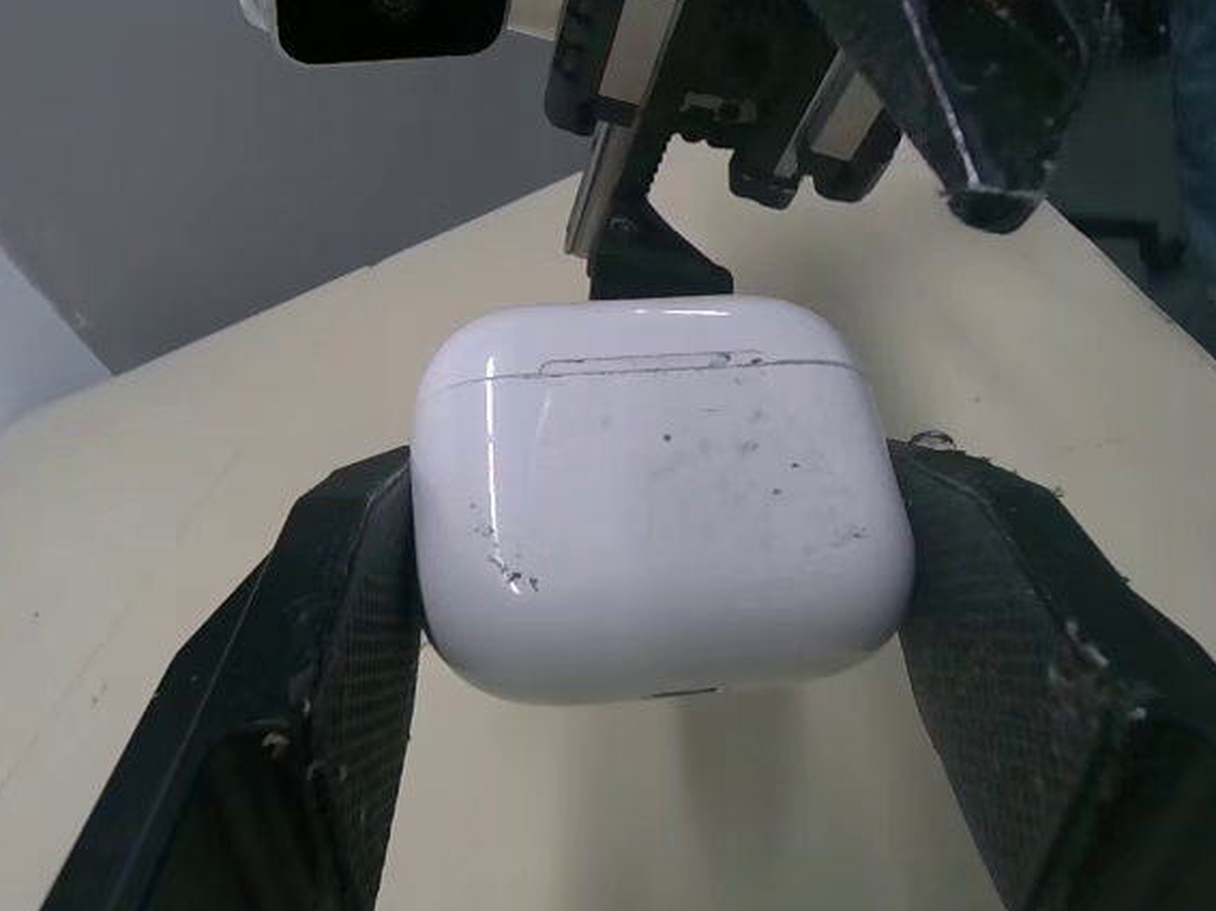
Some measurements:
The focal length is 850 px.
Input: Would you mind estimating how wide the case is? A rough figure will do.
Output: 48mm.
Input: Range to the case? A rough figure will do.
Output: 81mm.
